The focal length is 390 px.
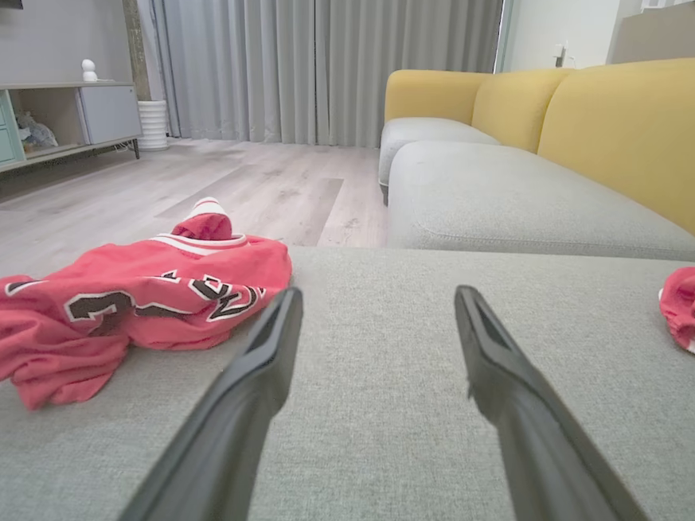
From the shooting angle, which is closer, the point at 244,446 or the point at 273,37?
the point at 244,446

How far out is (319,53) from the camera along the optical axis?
3.42 m

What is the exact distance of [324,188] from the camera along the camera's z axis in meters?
2.23

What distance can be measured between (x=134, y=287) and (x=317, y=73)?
3.64m

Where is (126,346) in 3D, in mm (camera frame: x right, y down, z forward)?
(-156, 61, 283)

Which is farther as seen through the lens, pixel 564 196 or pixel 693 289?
pixel 564 196

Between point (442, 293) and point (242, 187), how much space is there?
2.01m

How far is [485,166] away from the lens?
1017mm

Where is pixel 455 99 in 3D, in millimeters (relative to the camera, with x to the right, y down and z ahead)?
(751, -1120, 2658)

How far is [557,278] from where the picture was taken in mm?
393

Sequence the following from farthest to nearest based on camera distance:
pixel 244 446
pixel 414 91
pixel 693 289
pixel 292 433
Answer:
pixel 414 91 > pixel 693 289 > pixel 292 433 > pixel 244 446

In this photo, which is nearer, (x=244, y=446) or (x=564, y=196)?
(x=244, y=446)

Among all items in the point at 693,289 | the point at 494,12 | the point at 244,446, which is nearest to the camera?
the point at 244,446

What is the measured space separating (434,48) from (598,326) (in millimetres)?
3602

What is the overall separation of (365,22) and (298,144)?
118.0cm

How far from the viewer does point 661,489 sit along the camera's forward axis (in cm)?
18.5

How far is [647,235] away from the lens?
2.144 ft

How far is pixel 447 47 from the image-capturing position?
331.2cm

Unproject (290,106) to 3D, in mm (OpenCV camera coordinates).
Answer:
(-507, -1404, 3601)

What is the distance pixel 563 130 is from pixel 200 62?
3.26 metres

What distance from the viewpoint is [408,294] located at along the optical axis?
0.36 metres

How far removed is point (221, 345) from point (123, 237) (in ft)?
4.62

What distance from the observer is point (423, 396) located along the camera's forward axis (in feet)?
0.80
